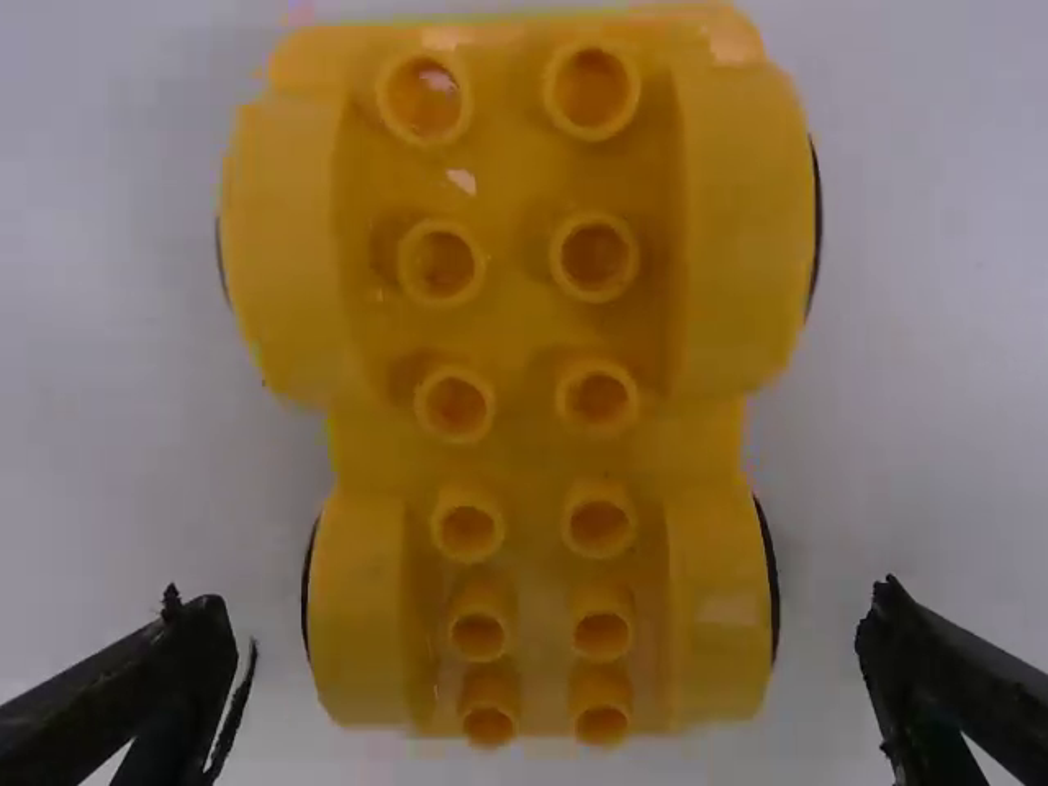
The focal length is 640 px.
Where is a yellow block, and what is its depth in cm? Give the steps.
Pixel: (518, 238)
Edges: (286, 396), (783, 366)
Size in the image = √((783 − 286)² + (396 − 366)²) = 498 px
Actual size ≈ 5.3 cm
Depth = focal length × actual size / size in the image = 640 × 5.3 / 498 = 6.8 cm
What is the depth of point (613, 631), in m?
0.083
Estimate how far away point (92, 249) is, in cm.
9.1
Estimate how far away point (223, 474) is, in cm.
10.3
